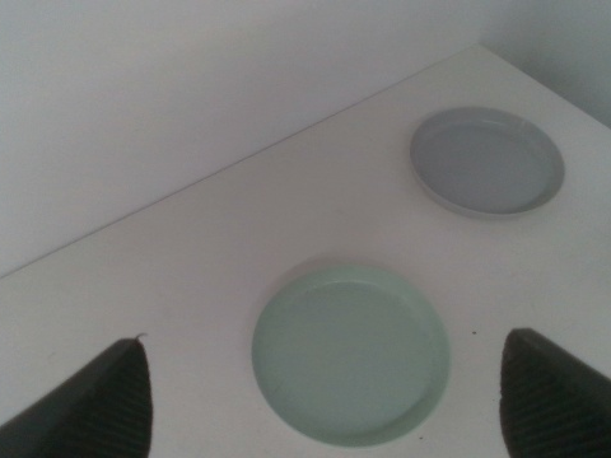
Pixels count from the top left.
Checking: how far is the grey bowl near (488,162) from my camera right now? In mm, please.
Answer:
Approx. 733 millimetres.
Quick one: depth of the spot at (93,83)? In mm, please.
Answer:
Approx. 549 millimetres.
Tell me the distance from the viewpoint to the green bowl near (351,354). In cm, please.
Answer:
Approx. 56.5 centimetres.
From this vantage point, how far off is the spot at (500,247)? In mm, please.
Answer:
Approx. 653 millimetres.
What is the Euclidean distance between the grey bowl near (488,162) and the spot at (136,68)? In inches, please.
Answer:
Approx. 17.2 inches.
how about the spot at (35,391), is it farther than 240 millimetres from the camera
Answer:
Yes.
